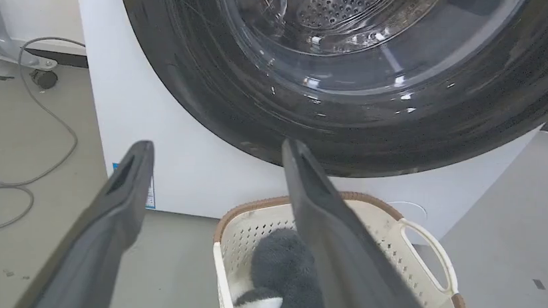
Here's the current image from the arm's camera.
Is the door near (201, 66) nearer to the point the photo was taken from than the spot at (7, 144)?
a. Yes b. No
a.
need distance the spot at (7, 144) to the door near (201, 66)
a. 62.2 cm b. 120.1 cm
a.
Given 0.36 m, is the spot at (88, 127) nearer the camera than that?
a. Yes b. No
b.
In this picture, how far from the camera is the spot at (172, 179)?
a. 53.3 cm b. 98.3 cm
a.
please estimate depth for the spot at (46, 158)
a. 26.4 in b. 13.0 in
a.
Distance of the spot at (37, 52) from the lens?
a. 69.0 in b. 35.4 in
b.
